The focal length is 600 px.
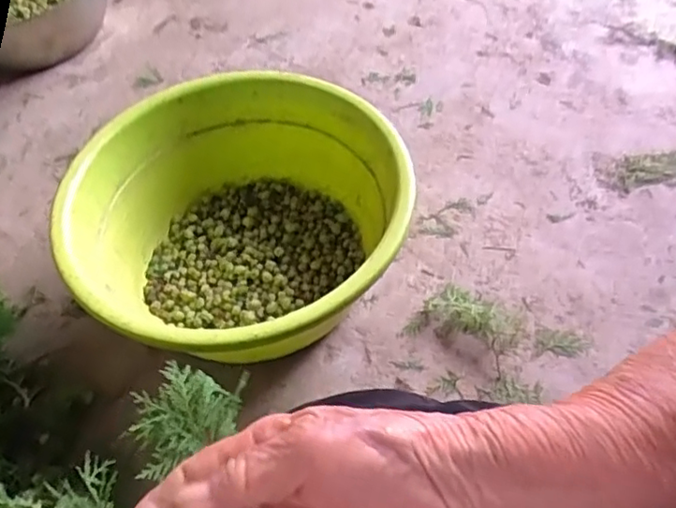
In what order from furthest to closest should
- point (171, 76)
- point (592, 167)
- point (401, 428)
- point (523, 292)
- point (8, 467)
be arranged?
point (171, 76) → point (592, 167) → point (523, 292) → point (8, 467) → point (401, 428)

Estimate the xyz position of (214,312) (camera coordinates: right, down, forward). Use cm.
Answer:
(-17.5, 8.3, 85.2)

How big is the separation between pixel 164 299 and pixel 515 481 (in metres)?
0.705

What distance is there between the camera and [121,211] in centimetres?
86.1

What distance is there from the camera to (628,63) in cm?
116.2

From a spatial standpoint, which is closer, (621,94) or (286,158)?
(286,158)

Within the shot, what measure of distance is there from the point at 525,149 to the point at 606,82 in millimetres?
246

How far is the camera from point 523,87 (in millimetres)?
1113

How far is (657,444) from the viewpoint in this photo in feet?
0.811

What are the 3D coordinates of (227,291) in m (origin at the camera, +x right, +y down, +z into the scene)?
(-0.160, 0.053, 0.863)

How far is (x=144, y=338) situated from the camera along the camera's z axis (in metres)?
0.644

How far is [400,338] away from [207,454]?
0.587 m

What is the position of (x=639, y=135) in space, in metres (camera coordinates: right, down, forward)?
(0.516, -0.203, 1.028)

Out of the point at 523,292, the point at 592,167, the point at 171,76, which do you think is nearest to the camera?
the point at 523,292

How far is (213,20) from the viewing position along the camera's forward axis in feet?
4.352

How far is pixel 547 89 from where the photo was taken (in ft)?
3.621

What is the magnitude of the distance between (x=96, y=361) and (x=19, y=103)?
62.3cm

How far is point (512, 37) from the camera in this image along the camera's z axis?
1204 mm

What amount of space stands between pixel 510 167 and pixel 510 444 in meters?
0.850

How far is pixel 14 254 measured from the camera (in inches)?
37.72

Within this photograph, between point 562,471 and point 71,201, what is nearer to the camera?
point 562,471

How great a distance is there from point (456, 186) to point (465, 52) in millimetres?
381

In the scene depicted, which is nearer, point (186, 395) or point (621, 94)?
point (186, 395)
